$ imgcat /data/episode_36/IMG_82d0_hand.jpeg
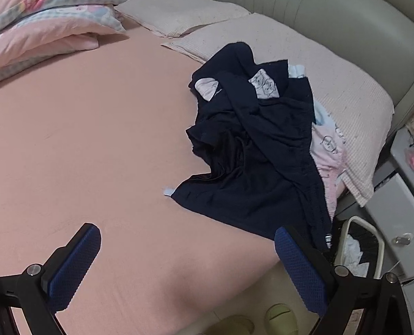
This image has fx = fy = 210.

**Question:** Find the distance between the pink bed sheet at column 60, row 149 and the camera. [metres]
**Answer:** 0.322 m

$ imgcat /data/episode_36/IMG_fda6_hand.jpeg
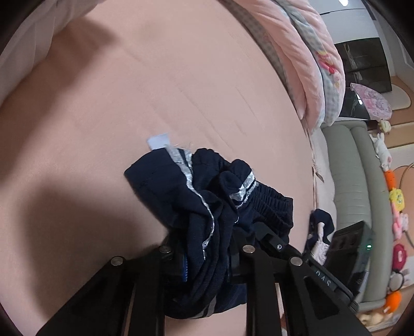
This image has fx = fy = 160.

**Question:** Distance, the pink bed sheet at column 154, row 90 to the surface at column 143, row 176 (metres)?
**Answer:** 0.065 m

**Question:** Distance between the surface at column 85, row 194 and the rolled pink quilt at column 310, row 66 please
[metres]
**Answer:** 0.678 m

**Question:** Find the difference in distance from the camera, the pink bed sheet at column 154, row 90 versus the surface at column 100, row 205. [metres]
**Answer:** 0.033 m

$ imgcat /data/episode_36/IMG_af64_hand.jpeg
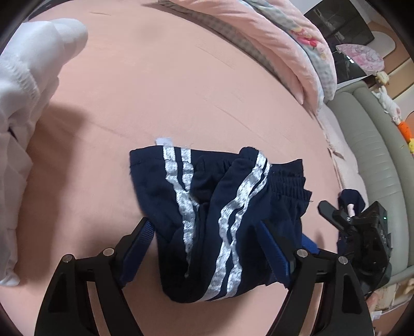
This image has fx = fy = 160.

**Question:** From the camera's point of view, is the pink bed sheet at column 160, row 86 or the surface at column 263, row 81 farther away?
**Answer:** The surface at column 263, row 81

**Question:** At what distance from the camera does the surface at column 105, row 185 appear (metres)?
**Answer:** 0.098 m

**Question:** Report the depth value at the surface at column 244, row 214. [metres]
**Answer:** 0.107 m

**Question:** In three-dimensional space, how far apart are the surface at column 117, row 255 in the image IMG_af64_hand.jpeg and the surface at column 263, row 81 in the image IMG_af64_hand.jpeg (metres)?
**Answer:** 0.478 m

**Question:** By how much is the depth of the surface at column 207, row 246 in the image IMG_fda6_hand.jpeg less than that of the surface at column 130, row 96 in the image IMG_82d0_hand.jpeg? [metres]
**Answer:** 0.324 m

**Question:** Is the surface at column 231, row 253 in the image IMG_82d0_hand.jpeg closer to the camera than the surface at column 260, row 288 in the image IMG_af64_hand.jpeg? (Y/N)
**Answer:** N

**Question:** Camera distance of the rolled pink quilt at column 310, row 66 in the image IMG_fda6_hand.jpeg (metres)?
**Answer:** 0.378 m

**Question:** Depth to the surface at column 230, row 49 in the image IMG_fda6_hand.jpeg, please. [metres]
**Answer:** 0.220 m

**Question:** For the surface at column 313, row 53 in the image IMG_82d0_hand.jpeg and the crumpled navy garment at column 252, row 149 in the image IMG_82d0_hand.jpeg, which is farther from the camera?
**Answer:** The surface at column 313, row 53 in the image IMG_82d0_hand.jpeg

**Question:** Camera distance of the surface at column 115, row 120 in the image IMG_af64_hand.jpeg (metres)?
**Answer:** 0.118 m

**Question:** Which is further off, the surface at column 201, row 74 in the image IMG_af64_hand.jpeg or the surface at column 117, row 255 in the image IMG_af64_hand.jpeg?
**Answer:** The surface at column 201, row 74 in the image IMG_af64_hand.jpeg

